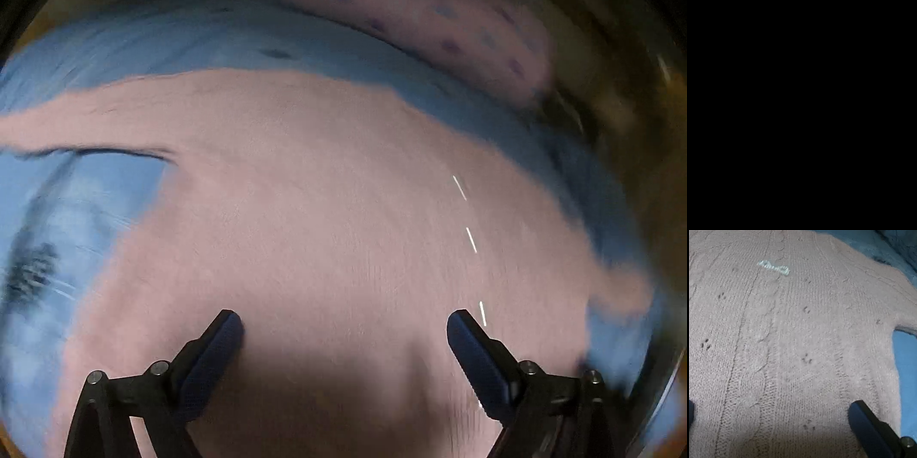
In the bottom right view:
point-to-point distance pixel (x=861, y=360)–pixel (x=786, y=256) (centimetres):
15
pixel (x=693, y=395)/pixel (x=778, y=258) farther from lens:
pixel (x=778, y=258)
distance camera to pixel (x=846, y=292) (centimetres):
20
